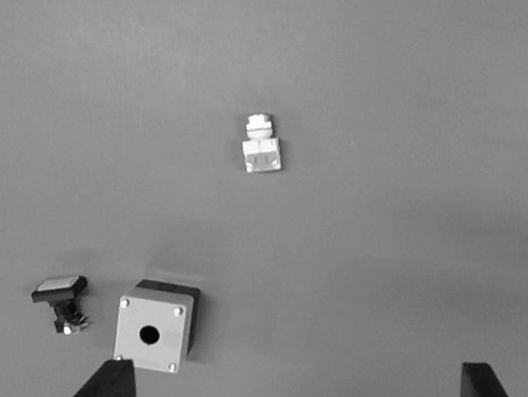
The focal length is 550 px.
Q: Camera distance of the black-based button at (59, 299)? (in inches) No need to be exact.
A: It's roughly 26 inches from the lens.
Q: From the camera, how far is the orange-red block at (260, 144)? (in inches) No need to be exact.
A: Roughly 24 inches.
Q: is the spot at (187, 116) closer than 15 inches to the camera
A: Nope.
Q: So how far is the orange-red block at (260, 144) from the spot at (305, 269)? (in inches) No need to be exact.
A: Around 6 inches.
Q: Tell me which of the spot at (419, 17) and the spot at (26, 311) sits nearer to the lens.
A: Going with the spot at (419, 17).
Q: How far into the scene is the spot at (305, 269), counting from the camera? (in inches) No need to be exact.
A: 25 inches, roughly.
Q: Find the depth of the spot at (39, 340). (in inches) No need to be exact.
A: About 27 inches from the camera.
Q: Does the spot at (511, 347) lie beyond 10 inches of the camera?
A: Yep.
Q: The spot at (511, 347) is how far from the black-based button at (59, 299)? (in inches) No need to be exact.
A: ~21 inches
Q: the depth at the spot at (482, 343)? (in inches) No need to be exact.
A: Roughly 25 inches.
